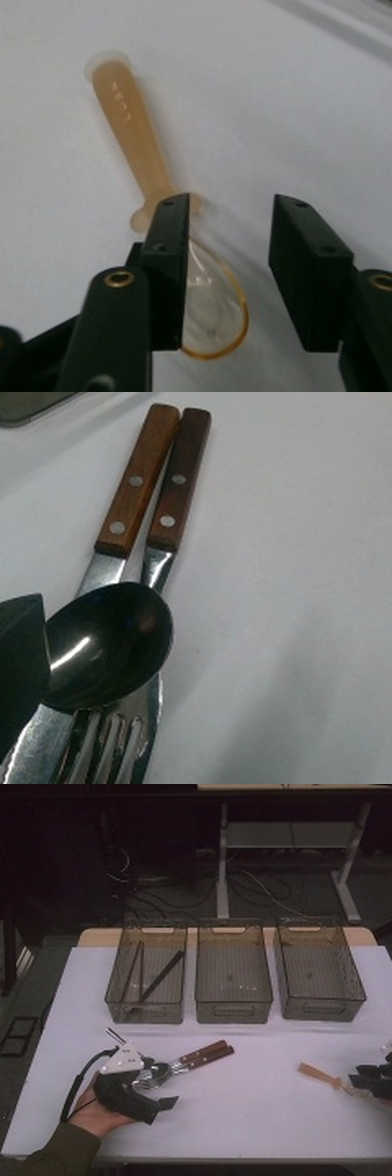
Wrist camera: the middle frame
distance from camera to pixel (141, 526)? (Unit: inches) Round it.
roughly 6 inches
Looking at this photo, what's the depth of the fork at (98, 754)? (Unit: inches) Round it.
roughly 4 inches
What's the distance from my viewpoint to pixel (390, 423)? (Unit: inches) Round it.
roughly 10 inches
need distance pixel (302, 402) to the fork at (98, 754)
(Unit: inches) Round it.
roughly 9 inches
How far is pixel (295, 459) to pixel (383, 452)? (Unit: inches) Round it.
roughly 2 inches
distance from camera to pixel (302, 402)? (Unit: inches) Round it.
roughly 10 inches
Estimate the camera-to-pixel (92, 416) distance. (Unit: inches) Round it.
roughly 8 inches
